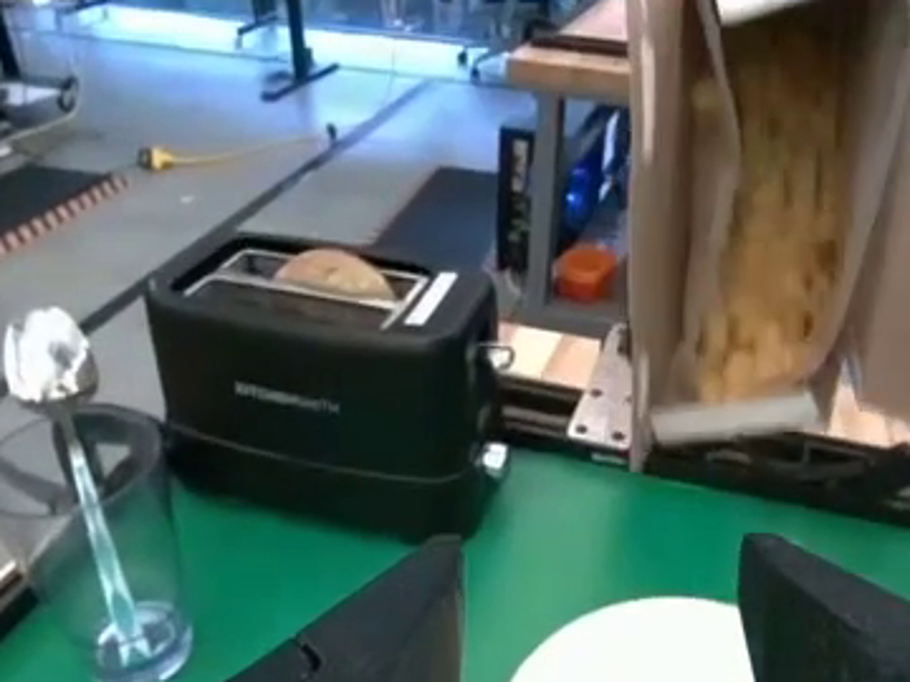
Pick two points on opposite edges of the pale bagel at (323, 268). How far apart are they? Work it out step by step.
Actual size ~ 7.1 cm
Edges: (288, 262), (386, 279)
Apparent size = sqrt((386 - 288)**2 + (279 - 262)**2) = 99 px
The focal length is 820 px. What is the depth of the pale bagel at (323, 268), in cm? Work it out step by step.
Distance = focal length * actual size / apparent size = 820 * 7.1 / 99 = 58.8 cm
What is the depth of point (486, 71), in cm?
462.8
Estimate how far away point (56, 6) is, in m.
4.95
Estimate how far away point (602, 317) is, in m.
2.37
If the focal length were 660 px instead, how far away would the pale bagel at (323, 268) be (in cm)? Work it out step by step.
Distance = focal length * actual size / apparent size = 660 * 7.1 / 99 = 47.3 cm
